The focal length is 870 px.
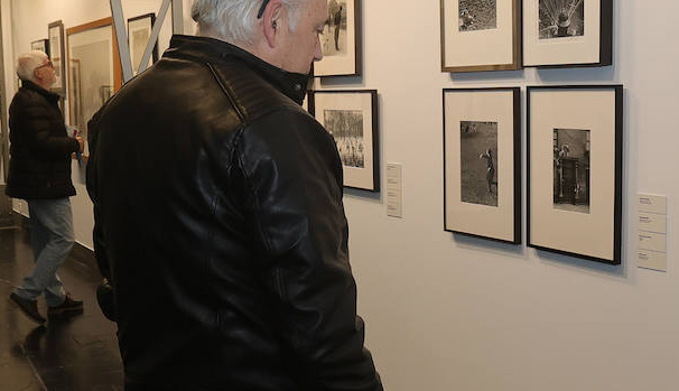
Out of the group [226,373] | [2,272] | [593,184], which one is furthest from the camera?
[2,272]

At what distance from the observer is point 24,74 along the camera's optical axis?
225 inches

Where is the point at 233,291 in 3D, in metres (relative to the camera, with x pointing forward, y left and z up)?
(1.41, 0.17, -0.15)

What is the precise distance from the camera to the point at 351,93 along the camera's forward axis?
3.97 m

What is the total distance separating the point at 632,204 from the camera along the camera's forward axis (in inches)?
109

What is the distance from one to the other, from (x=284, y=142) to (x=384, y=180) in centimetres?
251

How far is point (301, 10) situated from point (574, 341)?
1871 millimetres

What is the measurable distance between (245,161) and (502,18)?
1.95 metres

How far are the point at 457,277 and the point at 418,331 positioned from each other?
0.37m

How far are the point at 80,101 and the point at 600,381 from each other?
19.8ft

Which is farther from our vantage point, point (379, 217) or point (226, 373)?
point (379, 217)

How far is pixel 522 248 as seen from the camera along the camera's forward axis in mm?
3165

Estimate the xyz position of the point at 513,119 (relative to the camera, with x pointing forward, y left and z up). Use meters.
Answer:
(3.09, -0.60, 0.27)

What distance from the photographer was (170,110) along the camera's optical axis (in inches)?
55.5

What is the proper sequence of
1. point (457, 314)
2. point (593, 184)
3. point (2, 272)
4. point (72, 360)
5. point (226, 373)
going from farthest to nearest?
point (2, 272), point (72, 360), point (457, 314), point (593, 184), point (226, 373)

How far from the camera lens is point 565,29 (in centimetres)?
284

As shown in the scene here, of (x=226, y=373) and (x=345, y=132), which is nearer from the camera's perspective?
(x=226, y=373)

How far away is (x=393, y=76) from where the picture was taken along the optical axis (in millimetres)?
3716

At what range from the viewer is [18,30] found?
403 inches

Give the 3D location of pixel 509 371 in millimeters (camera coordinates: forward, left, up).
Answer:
(3266, -606, -632)

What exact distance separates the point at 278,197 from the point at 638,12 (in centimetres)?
172

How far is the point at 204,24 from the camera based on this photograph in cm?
153
